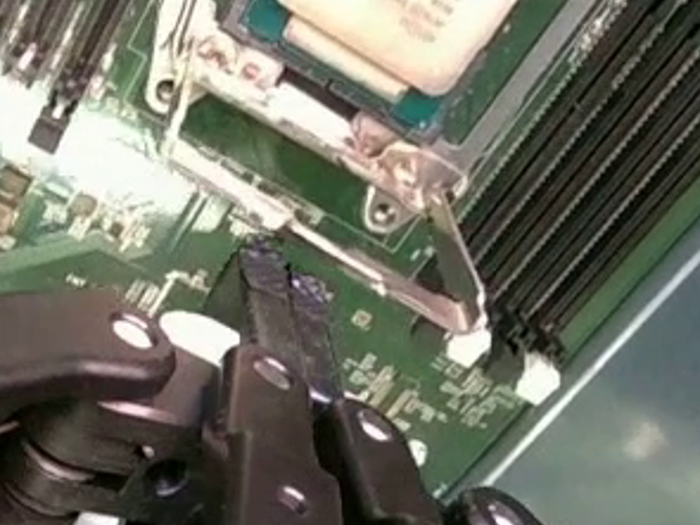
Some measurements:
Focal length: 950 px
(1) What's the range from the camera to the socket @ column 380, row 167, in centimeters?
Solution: 21.3 cm
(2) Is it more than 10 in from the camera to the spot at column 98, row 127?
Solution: no
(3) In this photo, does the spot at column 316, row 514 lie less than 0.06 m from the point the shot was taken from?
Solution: no
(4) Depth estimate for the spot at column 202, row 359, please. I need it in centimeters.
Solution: 12.7 cm
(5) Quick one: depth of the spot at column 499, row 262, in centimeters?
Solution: 22.7 cm
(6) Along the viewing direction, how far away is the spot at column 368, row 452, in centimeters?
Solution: 12.0 cm
